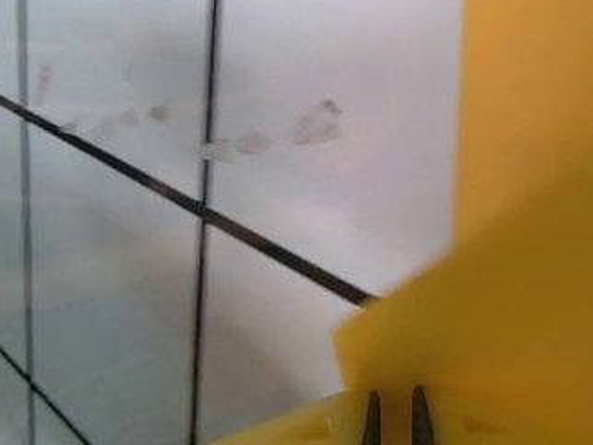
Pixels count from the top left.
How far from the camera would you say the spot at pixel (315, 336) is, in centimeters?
About 15.1 centimeters from the camera.
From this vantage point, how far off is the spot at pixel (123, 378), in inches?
Depth: 8.7 inches.
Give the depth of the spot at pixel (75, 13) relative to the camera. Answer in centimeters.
About 20.4 centimeters from the camera.
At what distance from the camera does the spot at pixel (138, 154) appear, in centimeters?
19.2 centimeters from the camera.
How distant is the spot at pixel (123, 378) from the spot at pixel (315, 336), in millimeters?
It's about 91 millimeters.
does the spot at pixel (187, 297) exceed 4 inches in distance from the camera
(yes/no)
yes
